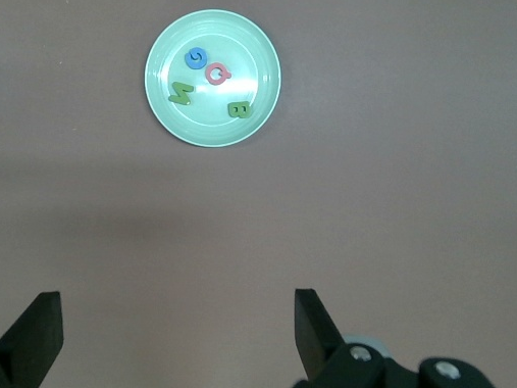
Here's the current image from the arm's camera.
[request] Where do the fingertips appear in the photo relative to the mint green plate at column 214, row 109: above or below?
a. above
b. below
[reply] b
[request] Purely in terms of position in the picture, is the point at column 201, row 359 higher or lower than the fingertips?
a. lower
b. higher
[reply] a
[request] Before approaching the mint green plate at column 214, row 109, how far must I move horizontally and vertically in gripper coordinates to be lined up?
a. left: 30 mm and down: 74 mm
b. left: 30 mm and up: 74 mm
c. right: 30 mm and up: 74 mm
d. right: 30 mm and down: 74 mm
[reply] c
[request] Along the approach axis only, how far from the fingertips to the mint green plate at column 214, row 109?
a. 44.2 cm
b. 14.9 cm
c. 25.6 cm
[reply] a
